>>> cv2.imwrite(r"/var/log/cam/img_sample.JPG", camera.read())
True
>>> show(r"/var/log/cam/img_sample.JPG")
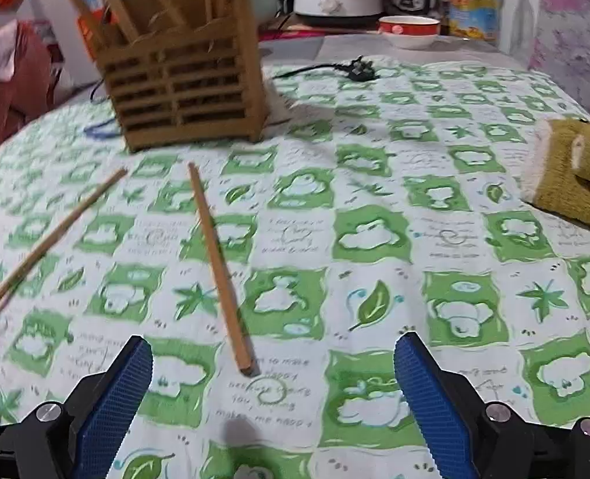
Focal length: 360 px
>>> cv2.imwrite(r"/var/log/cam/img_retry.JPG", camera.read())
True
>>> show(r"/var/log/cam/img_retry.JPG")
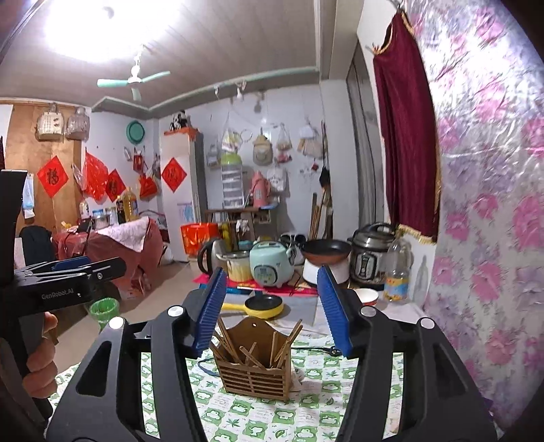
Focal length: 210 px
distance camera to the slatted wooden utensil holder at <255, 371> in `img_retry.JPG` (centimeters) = 32.1
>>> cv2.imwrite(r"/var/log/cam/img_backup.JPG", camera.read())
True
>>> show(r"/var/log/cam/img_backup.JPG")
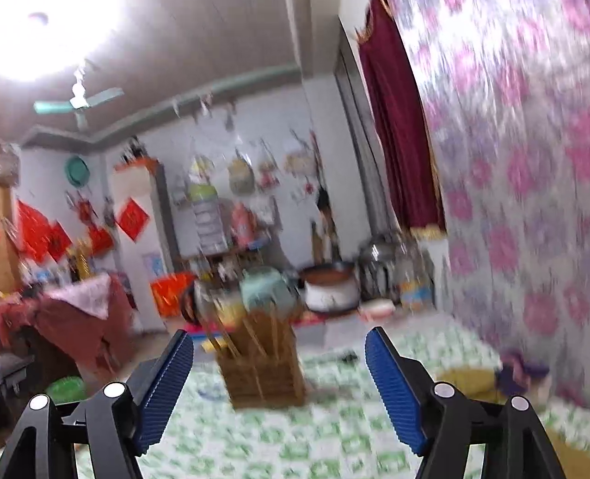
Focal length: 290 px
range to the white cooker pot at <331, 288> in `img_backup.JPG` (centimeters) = 107.8
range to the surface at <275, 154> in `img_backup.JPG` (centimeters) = 266.2
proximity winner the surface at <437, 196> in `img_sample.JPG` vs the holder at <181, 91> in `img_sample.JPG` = surface at <437, 196> in `img_sample.JPG`
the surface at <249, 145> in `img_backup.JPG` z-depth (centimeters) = 268.1
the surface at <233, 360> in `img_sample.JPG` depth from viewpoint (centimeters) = 15.3
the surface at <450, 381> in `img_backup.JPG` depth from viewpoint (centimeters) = 34.8
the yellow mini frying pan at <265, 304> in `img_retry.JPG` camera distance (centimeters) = 75.3
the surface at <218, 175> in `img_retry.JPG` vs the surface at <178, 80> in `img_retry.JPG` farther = surface at <218, 175> in `img_retry.JPG`
